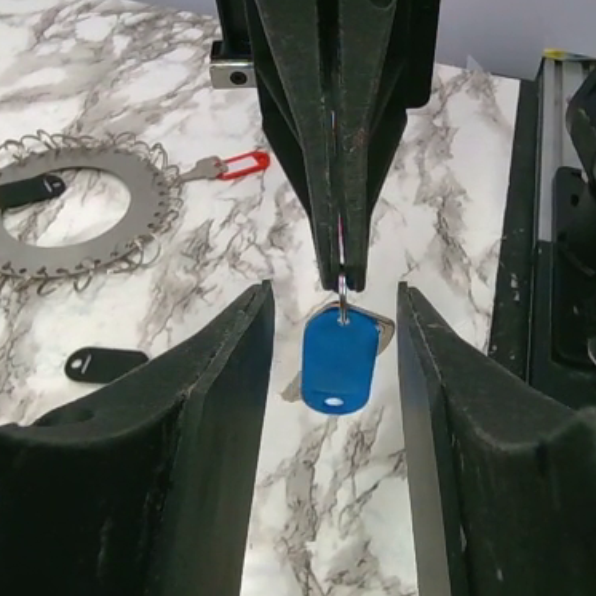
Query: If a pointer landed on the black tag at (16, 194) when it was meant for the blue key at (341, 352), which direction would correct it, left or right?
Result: Right.
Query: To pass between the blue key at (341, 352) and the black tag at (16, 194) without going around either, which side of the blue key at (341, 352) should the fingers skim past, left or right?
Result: Left.
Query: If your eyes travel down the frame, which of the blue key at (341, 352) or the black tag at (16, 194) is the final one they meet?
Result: The blue key.
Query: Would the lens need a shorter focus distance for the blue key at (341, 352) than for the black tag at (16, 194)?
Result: Yes.
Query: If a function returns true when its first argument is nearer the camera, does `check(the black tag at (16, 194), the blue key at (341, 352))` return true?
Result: No.
